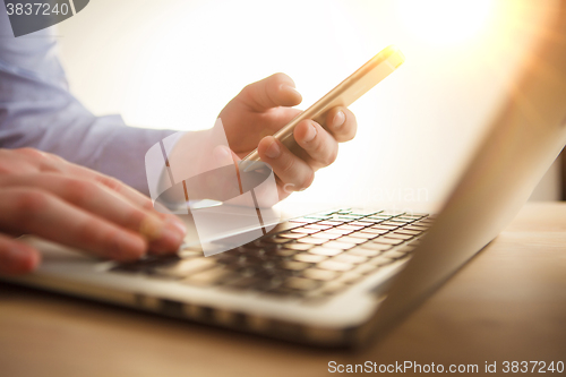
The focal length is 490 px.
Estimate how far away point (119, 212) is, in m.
0.323
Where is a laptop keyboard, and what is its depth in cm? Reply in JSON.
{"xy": [299, 256], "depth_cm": 32.1}
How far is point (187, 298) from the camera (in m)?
0.252
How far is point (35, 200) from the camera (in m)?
0.302
